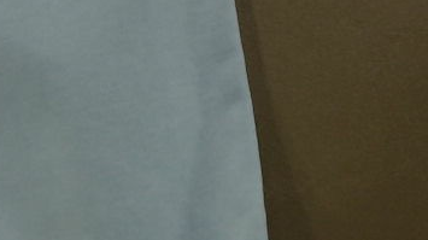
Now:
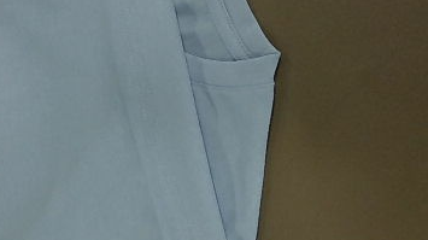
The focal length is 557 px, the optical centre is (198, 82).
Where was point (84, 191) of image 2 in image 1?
out of view
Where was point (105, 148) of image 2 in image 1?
out of view
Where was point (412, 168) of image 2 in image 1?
out of view
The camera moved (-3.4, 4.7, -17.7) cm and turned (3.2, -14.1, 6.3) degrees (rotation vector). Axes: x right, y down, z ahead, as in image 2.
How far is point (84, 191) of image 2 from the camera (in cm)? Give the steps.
In image 1: out of view, so can't triangulate
Depth ≈ 39.5 cm
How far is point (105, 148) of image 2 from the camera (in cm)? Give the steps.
In image 1: out of view, so can't triangulate
Depth ≈ 39.0 cm
